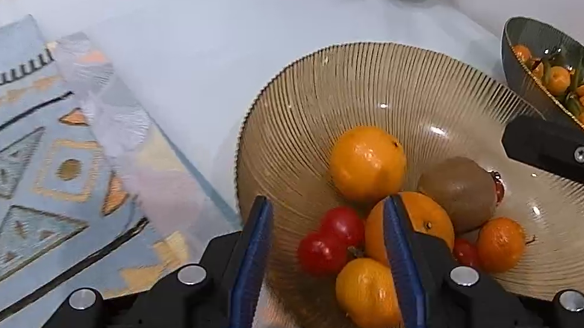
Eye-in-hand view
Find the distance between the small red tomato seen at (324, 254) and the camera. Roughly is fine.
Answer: The distance between the lens and the small red tomato seen at (324, 254) is 19 centimeters.
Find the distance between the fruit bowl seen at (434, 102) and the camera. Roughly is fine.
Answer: The distance between the lens and the fruit bowl seen at (434, 102) is 31 centimeters.
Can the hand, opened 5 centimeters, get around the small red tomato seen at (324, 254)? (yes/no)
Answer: Yes
